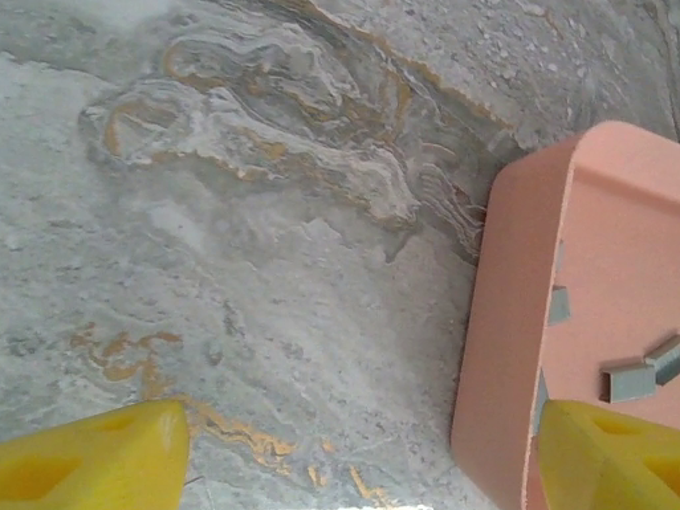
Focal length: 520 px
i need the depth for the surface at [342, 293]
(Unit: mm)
168 mm
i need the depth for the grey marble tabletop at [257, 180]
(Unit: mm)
156 mm
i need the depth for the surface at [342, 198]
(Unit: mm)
167 mm
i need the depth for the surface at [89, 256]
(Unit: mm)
139 mm
